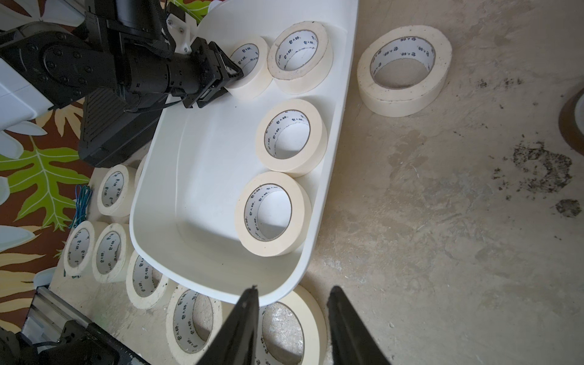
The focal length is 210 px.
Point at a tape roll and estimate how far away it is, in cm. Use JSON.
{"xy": [418, 42], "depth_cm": 29.0}
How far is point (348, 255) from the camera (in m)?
0.282
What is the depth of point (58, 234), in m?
0.591
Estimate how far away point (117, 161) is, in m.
0.544
